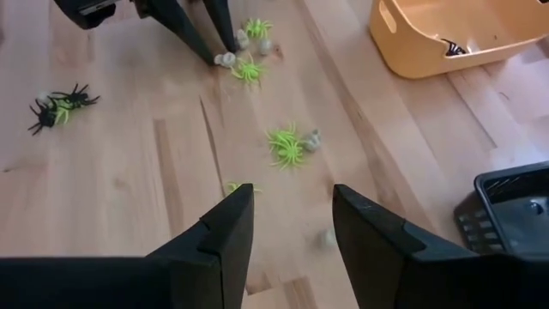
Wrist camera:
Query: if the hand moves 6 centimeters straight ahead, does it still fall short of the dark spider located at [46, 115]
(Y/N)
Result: Y
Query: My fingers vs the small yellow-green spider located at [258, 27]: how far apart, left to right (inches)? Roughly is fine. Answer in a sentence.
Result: In the left-right direction, the small yellow-green spider located at [258, 27] is displaced from the claw by 1 inch to the left.
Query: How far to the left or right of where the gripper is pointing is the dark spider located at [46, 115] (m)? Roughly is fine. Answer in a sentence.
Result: Measured left/right from the fingertips, the dark spider located at [46, 115] sits 0.21 meters to the left.
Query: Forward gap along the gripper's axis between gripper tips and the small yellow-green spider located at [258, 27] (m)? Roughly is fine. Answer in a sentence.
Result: The approach-axis offset between the TCP and the small yellow-green spider located at [258, 27] is 0.21 meters.
